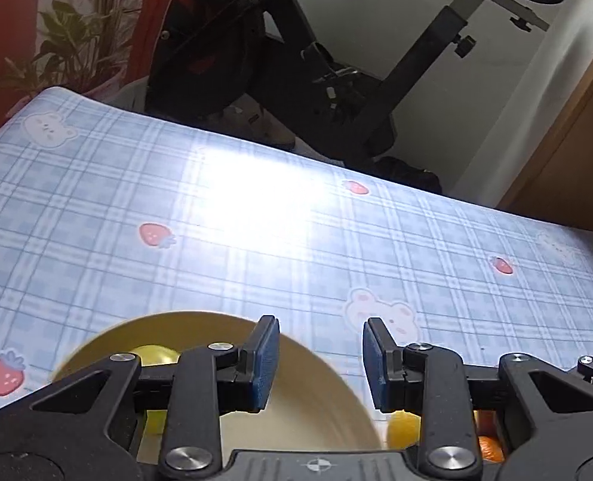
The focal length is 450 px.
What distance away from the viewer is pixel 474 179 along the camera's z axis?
1.122m

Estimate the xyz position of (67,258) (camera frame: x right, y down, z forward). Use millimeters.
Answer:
(-163, 14, 287)

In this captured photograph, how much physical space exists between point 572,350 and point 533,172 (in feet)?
1.173

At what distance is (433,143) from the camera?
1295mm

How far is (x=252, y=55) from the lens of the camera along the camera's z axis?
104.7cm

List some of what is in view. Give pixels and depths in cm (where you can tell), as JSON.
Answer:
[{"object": "desk", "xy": [270, 235], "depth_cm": 37.1}, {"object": "yellow fruit", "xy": [402, 429], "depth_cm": 23.5}, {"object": "beige plate", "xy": [306, 390], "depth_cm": 25.9}, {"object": "orange fruit", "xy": [489, 448]}, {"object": "green fruit", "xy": [154, 357]}, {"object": "exercise bike", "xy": [306, 56], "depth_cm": 80.3}]

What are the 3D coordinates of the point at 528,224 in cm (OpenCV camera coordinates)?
(30.9, -2.0, 54.0)

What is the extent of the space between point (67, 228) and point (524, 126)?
0.890 m

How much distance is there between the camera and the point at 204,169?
1.325 ft

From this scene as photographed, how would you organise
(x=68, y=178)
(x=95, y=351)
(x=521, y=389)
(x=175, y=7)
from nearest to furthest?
(x=521, y=389)
(x=95, y=351)
(x=68, y=178)
(x=175, y=7)

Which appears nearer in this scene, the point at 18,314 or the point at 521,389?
the point at 521,389

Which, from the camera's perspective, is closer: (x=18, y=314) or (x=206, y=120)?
(x=18, y=314)

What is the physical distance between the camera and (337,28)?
3.900 feet

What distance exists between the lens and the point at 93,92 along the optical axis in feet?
2.854

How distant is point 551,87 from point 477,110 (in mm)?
437

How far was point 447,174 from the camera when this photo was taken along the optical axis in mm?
1335

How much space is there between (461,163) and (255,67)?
686 mm

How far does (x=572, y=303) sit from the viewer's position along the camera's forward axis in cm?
43.5
